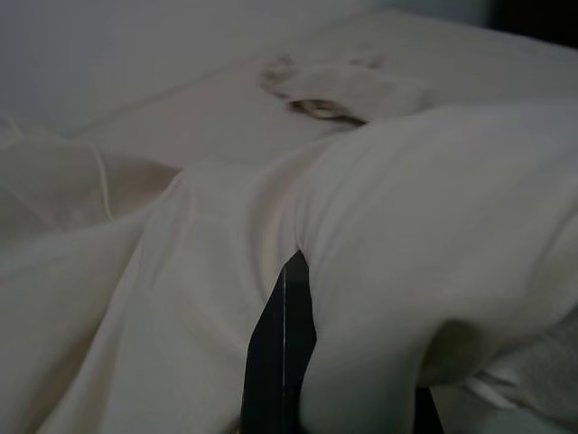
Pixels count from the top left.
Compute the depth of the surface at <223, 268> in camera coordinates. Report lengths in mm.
about 118 millimeters
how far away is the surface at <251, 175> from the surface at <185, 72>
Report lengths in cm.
about 88.8 centimeters
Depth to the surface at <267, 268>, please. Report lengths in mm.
about 112 millimeters
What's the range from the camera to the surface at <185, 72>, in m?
about 0.936 meters
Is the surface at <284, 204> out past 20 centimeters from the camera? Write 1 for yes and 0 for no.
0
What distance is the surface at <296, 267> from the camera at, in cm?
about 8.0 centimeters
